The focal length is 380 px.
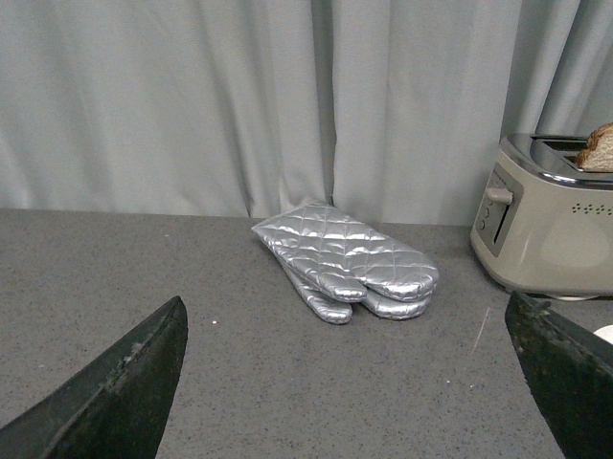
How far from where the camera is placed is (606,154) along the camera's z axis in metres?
0.46

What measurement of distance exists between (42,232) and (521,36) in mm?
804

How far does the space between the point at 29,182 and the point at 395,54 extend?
0.66 m

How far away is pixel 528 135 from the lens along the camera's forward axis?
1.845 feet

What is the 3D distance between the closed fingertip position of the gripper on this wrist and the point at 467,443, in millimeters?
339

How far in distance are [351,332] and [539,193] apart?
0.28 metres

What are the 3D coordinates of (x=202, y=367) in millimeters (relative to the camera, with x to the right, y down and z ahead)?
(-114, 146, 420)

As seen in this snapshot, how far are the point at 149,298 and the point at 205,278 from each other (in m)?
0.08

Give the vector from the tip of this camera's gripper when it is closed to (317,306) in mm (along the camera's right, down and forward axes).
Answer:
(4, 73, 387)

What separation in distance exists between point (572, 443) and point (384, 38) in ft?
1.79

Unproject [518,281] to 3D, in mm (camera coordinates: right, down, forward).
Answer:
(289, 63, 516)

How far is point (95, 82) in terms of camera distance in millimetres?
579

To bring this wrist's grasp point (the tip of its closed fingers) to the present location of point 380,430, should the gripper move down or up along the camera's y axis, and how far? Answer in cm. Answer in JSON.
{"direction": "down", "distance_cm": 16.9}

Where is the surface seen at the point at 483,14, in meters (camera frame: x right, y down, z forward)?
(0.236, -0.294, 0.503)

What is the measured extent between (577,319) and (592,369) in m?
0.53

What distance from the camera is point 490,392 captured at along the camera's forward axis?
402mm

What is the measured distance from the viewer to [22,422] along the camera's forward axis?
0.06 meters

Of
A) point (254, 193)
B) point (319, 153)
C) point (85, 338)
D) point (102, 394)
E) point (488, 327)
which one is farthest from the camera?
point (254, 193)

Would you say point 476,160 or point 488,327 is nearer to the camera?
point 488,327

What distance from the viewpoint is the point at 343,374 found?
1.372 feet

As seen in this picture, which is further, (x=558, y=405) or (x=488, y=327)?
(x=488, y=327)

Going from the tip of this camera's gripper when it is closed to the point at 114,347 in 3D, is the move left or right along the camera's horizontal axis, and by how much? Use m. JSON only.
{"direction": "left", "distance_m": 0.049}

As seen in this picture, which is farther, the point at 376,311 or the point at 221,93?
the point at 221,93

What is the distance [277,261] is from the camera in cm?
59.3

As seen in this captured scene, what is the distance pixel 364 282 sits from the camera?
1.630ft

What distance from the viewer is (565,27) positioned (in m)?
0.51

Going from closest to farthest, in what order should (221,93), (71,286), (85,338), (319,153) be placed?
(85,338) → (71,286) → (221,93) → (319,153)
